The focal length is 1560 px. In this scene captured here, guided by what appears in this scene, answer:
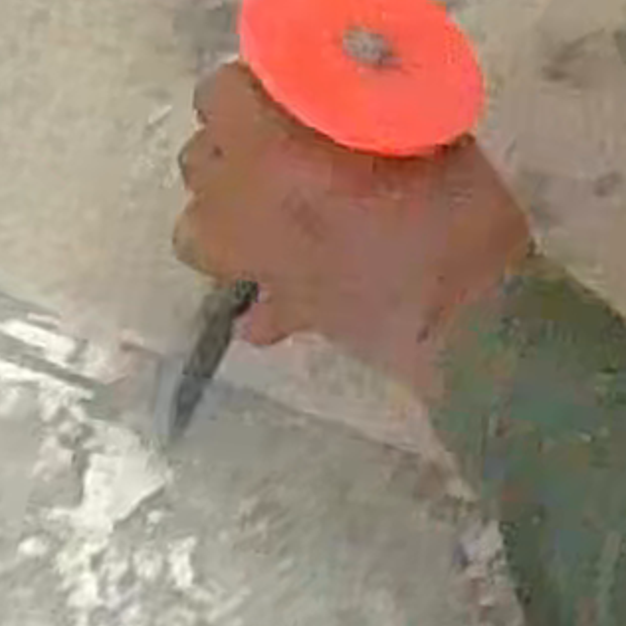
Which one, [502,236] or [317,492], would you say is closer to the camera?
[502,236]

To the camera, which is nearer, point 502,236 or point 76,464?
point 502,236

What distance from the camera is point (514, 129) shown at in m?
0.737

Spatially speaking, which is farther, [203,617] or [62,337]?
[62,337]

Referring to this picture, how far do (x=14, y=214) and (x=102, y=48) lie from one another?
9.7cm

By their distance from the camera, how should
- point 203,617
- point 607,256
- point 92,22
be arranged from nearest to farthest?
1. point 203,617
2. point 607,256
3. point 92,22

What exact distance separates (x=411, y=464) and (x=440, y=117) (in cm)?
21.9

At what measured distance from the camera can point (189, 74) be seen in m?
0.759

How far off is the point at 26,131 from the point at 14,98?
21mm

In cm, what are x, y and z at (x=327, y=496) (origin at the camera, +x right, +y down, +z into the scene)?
(0.7, 7.5, 64.8)

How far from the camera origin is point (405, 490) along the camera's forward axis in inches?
25.30

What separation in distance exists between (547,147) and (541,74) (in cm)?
4.0

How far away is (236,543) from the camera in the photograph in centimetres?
64.5

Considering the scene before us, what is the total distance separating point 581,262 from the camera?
0.700 m

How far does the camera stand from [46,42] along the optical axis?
77.2 centimetres

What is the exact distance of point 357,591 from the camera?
0.628m

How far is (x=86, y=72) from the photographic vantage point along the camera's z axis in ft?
2.506

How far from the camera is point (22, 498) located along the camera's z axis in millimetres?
668

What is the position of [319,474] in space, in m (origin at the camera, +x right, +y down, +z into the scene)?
(0.003, 0.066, 0.653)

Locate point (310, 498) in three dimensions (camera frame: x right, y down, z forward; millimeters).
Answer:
(-1, 75, 651)

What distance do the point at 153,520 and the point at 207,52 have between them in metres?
0.240

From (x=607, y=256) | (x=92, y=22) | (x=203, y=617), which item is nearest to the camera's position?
(x=203, y=617)
